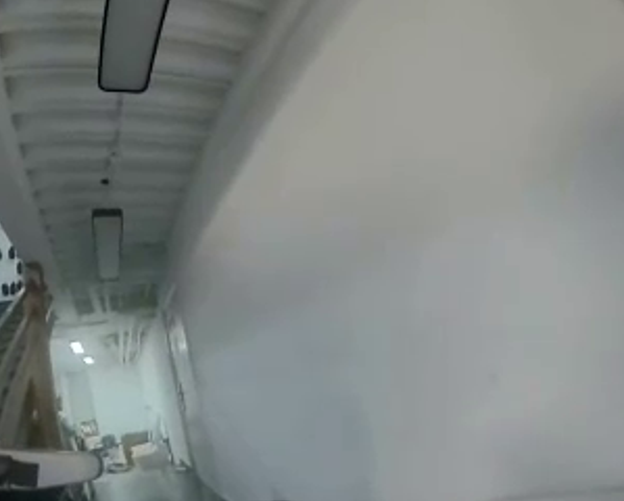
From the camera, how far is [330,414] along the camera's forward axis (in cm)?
98.0

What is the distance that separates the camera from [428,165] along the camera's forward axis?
0.750m

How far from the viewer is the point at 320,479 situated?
39.24 inches

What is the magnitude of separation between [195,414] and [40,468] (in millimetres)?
3006

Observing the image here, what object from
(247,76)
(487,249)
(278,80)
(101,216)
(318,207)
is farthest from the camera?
(101,216)

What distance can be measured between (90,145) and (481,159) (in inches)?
80.48

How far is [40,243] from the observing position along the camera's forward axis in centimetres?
205.8

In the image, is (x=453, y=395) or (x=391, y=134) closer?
(x=453, y=395)

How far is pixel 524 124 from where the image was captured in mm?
571

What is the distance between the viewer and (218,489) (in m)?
2.175

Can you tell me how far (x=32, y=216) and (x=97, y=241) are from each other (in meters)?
0.521

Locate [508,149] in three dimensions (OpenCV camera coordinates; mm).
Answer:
(380, -214, 599)

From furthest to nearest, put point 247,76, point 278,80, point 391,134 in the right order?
1. point 247,76
2. point 278,80
3. point 391,134

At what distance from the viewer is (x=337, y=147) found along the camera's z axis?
39.87 inches

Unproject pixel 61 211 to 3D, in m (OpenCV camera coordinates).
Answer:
(-1.931, -0.432, 2.102)

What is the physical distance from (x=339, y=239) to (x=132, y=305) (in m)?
3.719

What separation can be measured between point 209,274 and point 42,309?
1.569 metres

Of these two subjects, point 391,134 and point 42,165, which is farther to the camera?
point 42,165

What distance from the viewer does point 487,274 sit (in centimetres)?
62.1

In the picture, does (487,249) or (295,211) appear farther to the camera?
(295,211)

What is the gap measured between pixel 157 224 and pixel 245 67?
5.815ft

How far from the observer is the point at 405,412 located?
73.9 cm

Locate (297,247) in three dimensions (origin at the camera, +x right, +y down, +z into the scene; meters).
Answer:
(-0.053, -0.013, 1.184)
